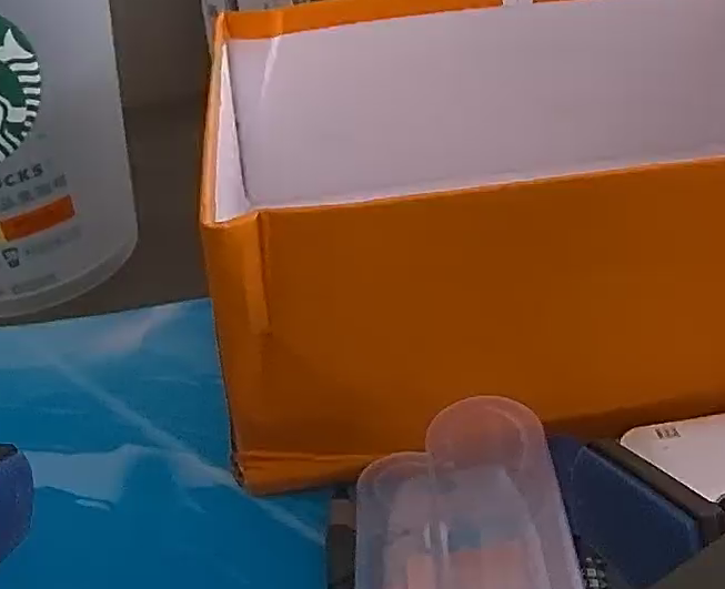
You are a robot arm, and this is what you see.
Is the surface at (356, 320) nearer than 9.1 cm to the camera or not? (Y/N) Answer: N
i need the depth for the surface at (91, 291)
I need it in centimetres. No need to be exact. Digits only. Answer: 37
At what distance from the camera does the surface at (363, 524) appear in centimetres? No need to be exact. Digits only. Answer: 22
